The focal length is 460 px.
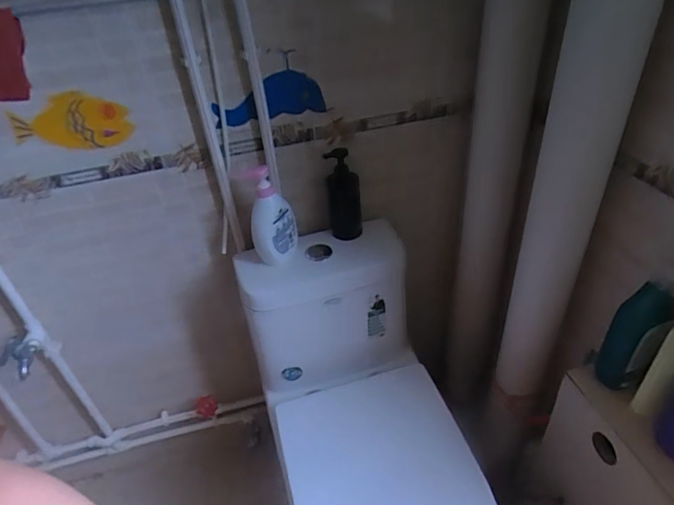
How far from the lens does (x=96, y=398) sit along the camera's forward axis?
1.10 metres

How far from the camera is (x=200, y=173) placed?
0.89m

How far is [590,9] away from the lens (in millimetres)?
630

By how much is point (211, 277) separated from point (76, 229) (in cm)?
28.3

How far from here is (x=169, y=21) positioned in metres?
0.68

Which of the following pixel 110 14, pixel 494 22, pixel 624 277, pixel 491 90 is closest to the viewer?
pixel 110 14

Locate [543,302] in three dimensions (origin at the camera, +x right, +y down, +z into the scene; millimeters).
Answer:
(435, 105, 972)

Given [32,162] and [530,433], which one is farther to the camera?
[530,433]

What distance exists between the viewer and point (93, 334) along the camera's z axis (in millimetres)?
1001

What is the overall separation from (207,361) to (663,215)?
984mm

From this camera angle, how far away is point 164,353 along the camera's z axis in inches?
43.15

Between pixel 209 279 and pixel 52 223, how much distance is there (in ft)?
1.06

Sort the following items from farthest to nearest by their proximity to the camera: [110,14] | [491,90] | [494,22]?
[491,90] → [494,22] → [110,14]

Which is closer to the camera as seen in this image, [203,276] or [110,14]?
[110,14]

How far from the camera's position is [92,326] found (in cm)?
98.8

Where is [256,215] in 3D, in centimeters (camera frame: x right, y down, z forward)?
(-15.5, -7.0, 88.2)

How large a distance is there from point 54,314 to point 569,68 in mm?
1043

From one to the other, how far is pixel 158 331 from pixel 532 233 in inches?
33.19

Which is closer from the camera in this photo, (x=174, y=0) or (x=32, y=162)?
(x=174, y=0)

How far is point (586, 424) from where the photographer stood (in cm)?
77.3

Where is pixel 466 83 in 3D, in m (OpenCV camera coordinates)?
(0.264, -0.343, 0.936)

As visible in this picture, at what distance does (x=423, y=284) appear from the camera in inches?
49.79

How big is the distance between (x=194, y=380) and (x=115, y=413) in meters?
0.21
